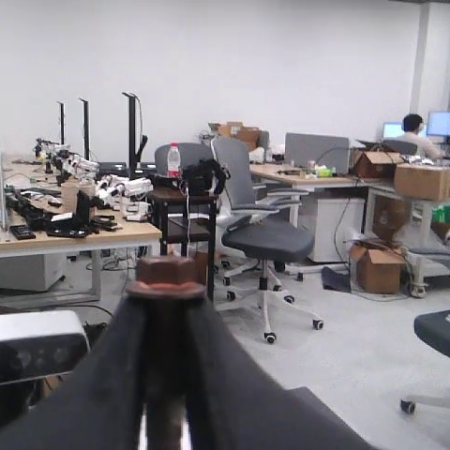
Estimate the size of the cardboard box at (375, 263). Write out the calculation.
True span ≈ 30.2 cm
Opposite edges: (371, 293), (378, 247)
Span in pixels = √((378 − 371)² + (293 − 247)²) = 47 px
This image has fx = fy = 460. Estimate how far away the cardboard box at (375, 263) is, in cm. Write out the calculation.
Depth = focal length × true span / span in pixels = 460 × 30.2 / 47 = 295.6 cm
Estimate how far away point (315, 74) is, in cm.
449.1
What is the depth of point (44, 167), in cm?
345.1
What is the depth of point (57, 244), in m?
1.649
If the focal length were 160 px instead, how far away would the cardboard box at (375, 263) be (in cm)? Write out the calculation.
Depth = focal length × true span / span in pixels = 160 × 30.2 / 47 = 102.8 cm
